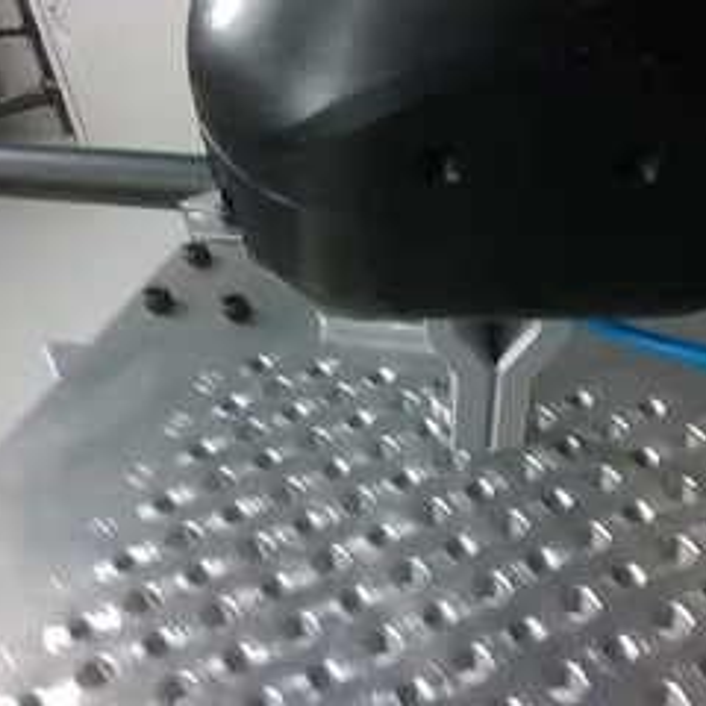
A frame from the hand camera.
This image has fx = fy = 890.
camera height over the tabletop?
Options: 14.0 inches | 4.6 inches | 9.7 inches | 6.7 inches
6.7 inches

